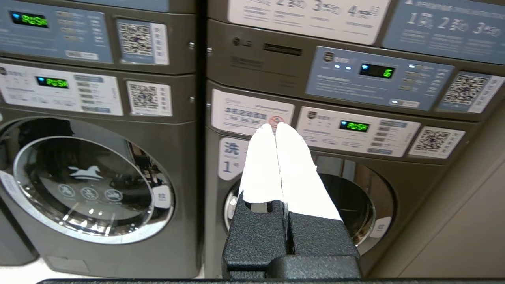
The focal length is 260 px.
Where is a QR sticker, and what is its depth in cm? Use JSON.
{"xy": [467, 87], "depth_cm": 54.1}
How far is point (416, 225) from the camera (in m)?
0.85
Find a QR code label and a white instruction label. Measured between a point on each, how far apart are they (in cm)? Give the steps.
QR code label: pixel (150, 96), depth ~ 62.1 cm
White instruction label: pixel (341, 20), depth ~ 47.4 cm
Difference in the image plane ~ 42.8 cm
Depth difference = 62.1 - 47.4 = 14.7 cm
Straight-line distance = sqrt(difference in the image plane**2 + depth difference**2) = sqrt(42.8**2 + 14.7**2) = 45.3 cm
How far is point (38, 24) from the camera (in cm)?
51.6
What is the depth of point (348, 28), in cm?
48.1
